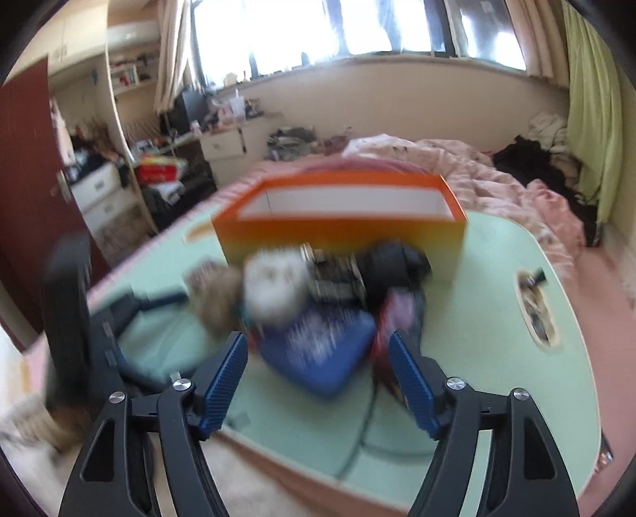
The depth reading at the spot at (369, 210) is 280 millimeters.
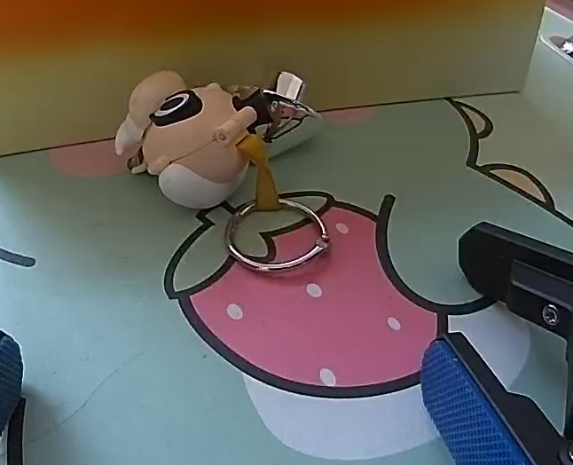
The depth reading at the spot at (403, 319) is 126 millimeters.
